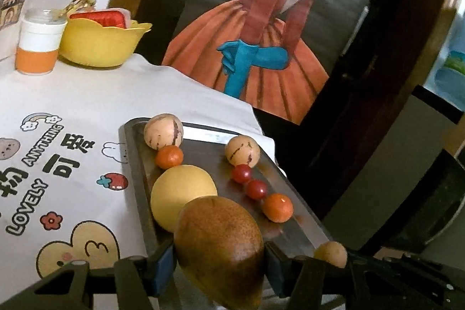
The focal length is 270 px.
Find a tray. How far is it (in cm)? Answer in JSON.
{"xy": [302, 233], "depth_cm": 28.8}
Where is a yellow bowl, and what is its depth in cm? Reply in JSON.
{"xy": [88, 43], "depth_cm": 38.3}
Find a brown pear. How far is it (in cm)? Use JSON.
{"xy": [219, 246], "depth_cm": 12.8}
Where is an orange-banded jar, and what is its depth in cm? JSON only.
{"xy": [41, 29], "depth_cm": 28.8}
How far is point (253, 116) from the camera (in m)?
0.579
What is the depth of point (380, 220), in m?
0.703
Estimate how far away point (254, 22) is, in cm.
76.2
